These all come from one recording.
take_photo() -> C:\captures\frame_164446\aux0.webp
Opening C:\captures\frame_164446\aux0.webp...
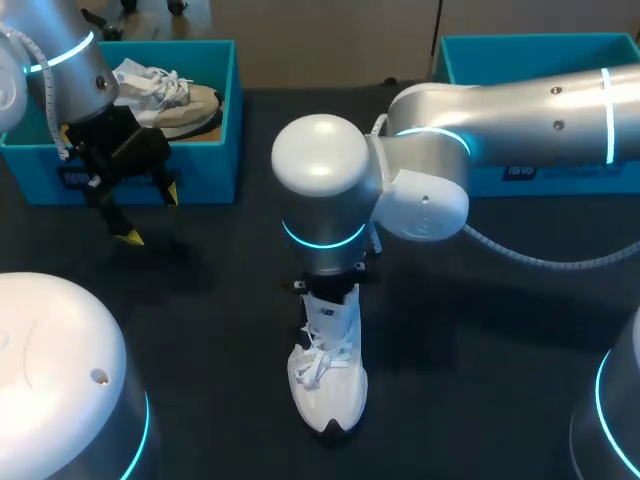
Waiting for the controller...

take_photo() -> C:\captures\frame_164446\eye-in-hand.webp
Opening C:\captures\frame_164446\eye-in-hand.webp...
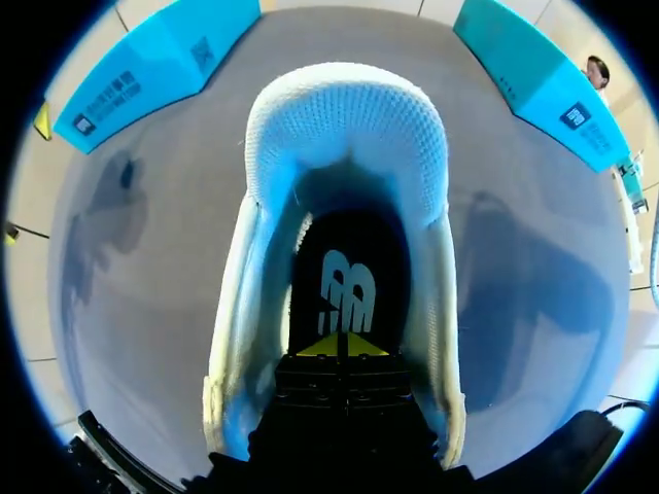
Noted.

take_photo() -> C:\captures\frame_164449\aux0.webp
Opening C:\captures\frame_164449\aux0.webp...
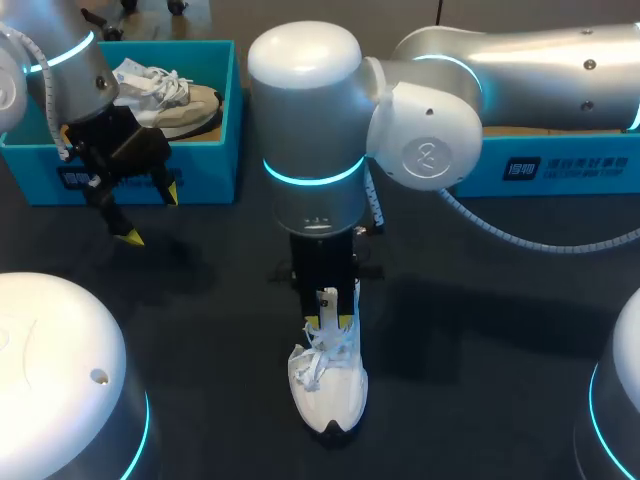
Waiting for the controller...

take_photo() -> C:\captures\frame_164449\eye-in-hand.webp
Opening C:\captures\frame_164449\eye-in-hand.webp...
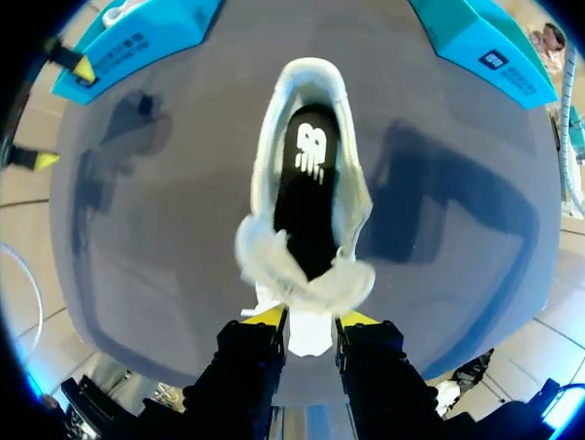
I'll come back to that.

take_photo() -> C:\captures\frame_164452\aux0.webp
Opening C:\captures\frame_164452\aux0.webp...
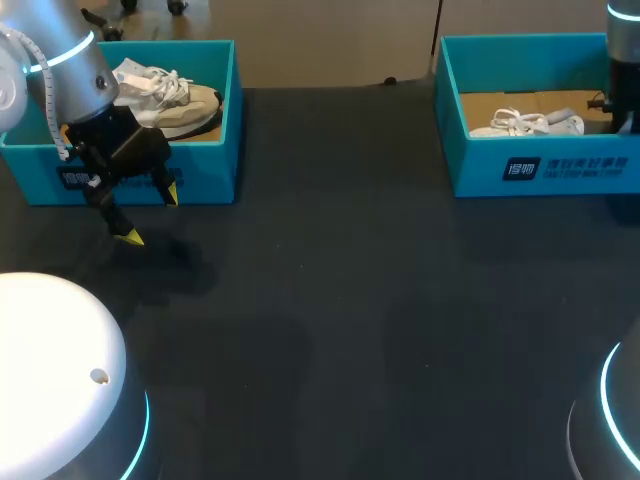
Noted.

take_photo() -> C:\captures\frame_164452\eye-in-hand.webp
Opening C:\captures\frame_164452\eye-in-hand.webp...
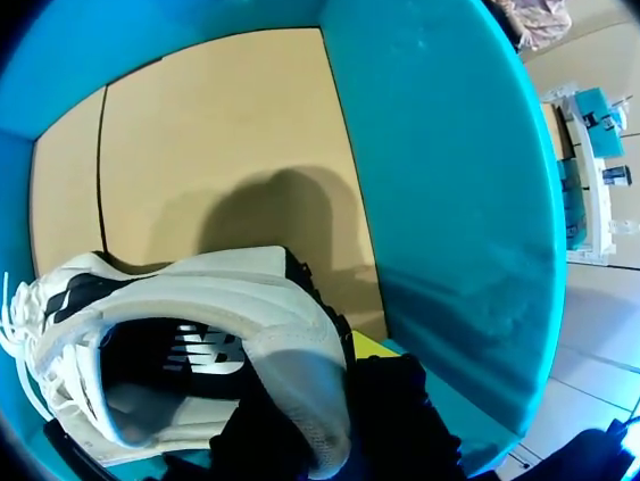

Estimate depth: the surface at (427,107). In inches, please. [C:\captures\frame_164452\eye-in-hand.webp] 3.1
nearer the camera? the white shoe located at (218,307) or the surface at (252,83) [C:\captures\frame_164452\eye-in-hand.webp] white shoe located at (218,307)
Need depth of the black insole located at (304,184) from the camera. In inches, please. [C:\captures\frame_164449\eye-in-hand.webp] 8.8
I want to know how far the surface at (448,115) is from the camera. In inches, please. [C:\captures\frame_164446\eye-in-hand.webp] 6.7
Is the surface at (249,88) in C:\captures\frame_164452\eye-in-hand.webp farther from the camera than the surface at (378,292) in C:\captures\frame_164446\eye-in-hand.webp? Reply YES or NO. YES
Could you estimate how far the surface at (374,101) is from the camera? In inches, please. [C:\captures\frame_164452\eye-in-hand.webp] 4.6
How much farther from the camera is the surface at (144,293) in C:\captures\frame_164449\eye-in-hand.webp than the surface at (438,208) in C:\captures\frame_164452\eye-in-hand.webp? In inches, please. 6.3
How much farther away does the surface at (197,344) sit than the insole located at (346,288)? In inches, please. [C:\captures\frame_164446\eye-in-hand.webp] 1.1
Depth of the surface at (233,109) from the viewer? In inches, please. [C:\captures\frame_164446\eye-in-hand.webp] 6.3
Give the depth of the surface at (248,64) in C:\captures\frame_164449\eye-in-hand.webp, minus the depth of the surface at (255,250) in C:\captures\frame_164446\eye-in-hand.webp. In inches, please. 6.2
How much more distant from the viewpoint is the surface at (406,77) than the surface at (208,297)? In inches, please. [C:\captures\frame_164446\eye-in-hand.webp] 1.6
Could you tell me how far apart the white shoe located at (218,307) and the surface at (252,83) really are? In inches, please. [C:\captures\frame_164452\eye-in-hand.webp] 6.4
